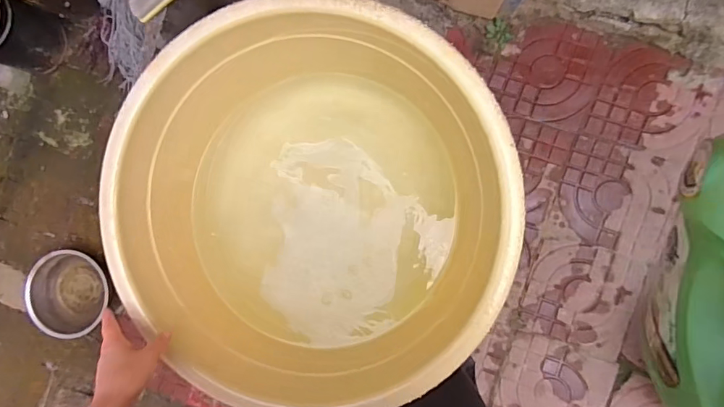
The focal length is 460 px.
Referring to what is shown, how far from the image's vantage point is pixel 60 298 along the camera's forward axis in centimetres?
122.5

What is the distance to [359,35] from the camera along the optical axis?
1.790ft

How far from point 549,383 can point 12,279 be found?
149.5 centimetres

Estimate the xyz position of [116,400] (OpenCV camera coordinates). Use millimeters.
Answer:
(-234, 186, 424)

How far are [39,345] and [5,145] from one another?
587 millimetres

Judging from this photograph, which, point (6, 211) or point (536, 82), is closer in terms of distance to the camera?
point (536, 82)

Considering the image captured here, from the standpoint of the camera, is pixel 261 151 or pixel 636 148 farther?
pixel 636 148

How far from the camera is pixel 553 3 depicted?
106.8cm

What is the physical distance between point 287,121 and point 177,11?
0.985ft

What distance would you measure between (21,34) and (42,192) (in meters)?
0.440

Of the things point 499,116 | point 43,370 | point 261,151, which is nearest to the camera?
point 499,116

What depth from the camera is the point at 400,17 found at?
1.648ft

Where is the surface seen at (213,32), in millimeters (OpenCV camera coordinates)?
(-180, -207, 534)

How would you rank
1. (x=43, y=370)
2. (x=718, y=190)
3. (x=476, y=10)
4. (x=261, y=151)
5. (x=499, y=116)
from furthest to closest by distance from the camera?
(x=43, y=370), (x=476, y=10), (x=261, y=151), (x=499, y=116), (x=718, y=190)

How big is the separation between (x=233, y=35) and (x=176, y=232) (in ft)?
1.051

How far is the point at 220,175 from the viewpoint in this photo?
0.732m

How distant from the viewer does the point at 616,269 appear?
1144 mm

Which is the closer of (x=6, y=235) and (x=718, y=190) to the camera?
(x=718, y=190)

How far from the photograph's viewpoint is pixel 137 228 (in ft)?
1.939

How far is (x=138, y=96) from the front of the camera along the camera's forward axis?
1.804 feet

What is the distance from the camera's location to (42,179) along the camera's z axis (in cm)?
126.2

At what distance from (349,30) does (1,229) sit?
131.3 centimetres

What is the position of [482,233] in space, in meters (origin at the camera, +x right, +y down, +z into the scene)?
(0.143, 0.035, 0.565)
